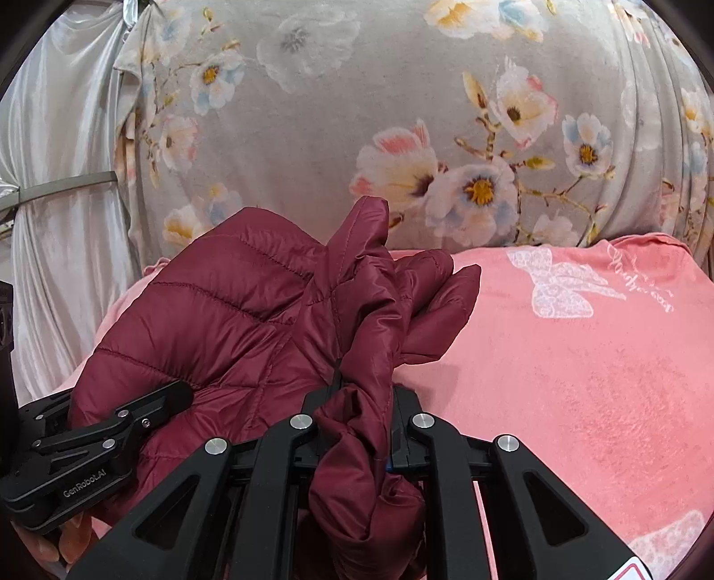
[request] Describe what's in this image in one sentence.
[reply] Black gripper jaws are holding a bunched-up maroon quilted puffer jacket over a pink bedspread, with a grey floral fabric behind it.
[request] Find the distance between the pink blanket at (579, 357) and the camera. No need to be exact.
[reply] Roughly 0.24 m
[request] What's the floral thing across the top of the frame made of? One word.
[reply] Fabric
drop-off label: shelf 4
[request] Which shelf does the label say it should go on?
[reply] Shelf 4
[request] how far away is point (141, 400) from the pink blanket at (579, 357)
No need to be exact.
[reply] Roughly 0.40 m
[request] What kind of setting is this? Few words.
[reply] On a bed
[request] Of point (180, 209) and point (312, 151), which is a longer way from the camera?
[reply] Point (180, 209)
